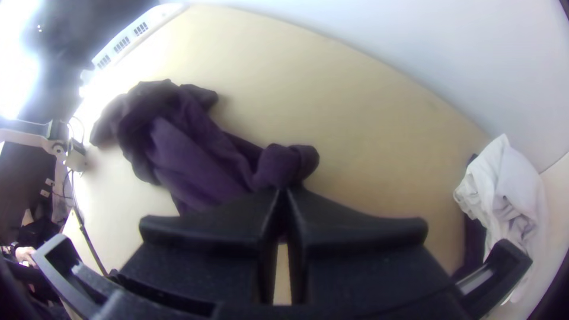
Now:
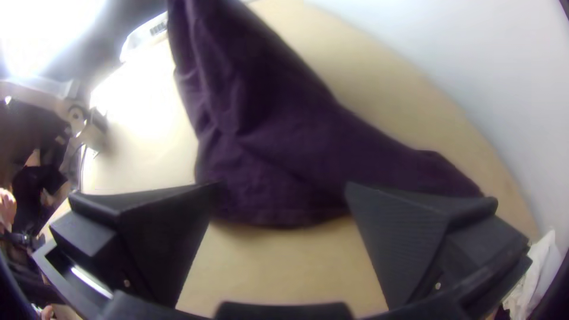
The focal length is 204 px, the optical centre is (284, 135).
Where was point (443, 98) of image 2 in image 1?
[341, 47]
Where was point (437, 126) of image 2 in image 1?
[332, 71]
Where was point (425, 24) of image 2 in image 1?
out of view
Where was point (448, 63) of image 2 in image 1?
[346, 17]
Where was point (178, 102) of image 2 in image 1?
hidden
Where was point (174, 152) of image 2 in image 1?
hidden
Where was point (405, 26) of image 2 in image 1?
out of view
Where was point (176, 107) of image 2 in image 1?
hidden
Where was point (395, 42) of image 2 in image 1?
[299, 15]
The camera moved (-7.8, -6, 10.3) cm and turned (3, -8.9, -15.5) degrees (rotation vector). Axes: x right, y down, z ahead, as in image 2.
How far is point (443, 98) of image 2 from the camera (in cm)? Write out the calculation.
Match in image 1: (341, 47)
Lens distortion: too large to triangulate
Estimated depth ≈ 32.5 cm
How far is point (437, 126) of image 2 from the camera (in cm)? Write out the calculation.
Match in image 1: (332, 71)
Lens distortion: too large to triangulate
Estimated depth ≈ 29.0 cm
